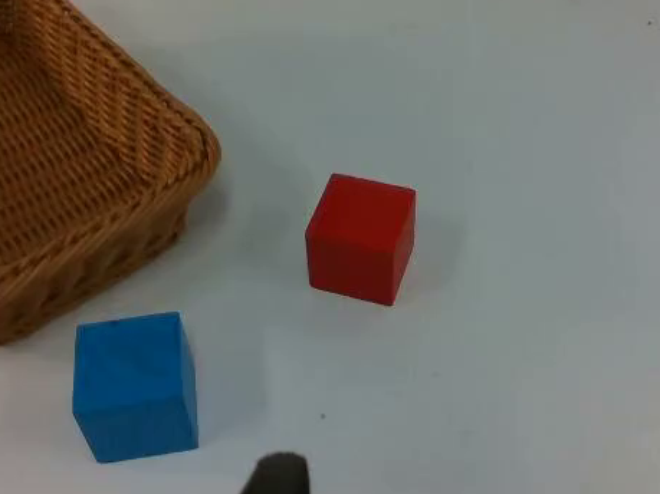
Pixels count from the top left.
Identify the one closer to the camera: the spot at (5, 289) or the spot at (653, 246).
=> spot at (5, 289)
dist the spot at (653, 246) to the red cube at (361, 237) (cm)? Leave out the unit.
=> 18.3
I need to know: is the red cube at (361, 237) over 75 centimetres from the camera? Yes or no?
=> No
